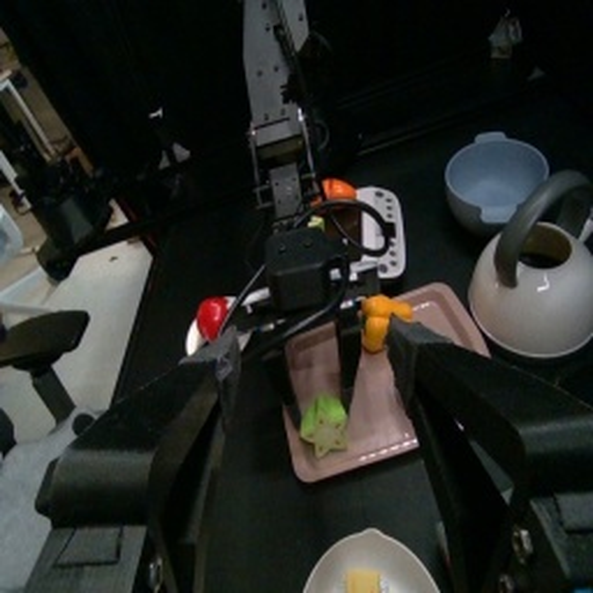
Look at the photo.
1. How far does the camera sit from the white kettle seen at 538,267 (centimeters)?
40.7
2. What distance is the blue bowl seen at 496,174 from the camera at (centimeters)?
55.9
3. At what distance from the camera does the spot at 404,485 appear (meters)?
0.359
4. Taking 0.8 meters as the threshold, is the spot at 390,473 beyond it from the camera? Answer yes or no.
no
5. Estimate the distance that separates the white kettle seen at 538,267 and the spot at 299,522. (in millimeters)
335
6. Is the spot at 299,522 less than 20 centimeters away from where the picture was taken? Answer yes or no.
no
